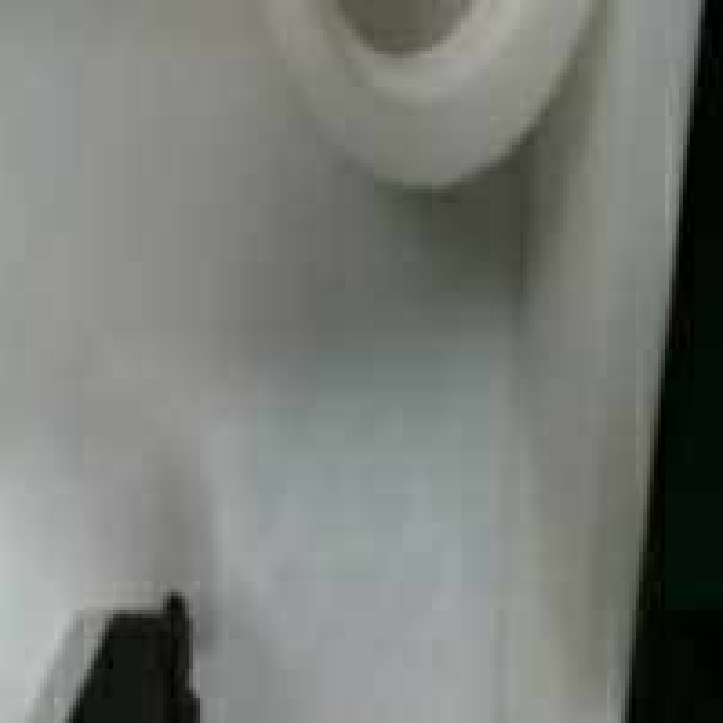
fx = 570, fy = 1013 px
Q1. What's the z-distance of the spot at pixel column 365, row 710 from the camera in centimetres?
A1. 10.0 cm

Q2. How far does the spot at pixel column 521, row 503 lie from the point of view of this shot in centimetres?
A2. 9.6 cm

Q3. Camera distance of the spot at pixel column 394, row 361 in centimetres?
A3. 9.0 cm

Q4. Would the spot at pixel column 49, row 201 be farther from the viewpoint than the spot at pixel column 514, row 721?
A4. no

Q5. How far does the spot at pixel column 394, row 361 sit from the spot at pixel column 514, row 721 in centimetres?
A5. 4.4 cm

